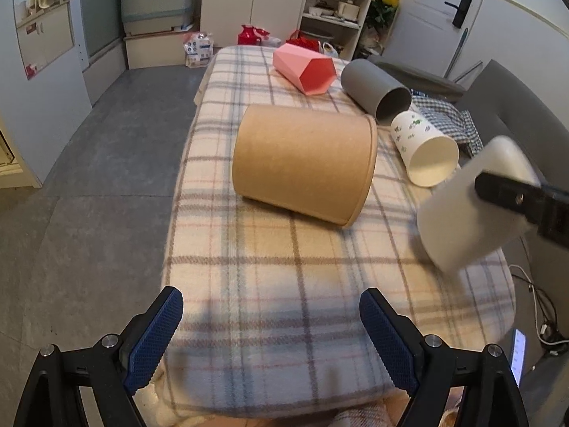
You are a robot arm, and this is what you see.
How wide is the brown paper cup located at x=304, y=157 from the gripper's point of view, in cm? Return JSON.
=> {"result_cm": 8.8}
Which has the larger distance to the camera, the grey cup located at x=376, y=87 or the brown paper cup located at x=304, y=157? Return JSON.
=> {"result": "grey cup"}
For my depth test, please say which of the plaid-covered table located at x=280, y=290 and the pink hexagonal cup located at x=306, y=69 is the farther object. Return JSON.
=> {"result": "pink hexagonal cup"}
